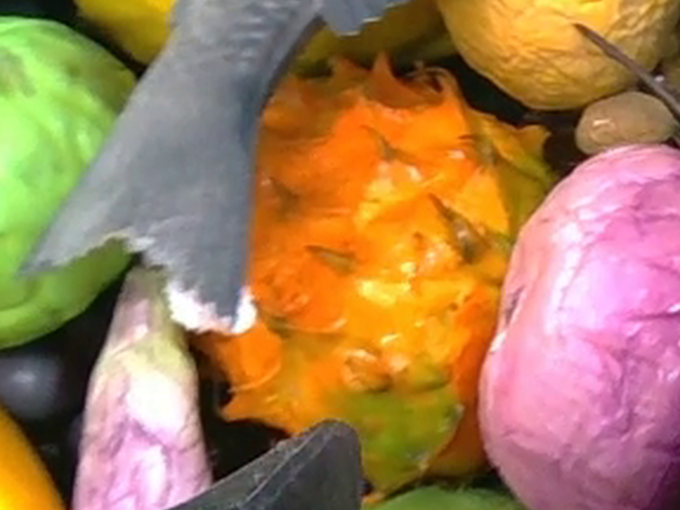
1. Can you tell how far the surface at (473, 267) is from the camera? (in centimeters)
21.2
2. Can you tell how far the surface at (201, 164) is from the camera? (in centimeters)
18.8
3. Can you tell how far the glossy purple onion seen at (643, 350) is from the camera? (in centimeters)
15.5
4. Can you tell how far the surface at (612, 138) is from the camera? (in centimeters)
22.8
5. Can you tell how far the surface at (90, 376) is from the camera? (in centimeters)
25.2
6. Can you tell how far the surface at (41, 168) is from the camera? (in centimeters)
21.1
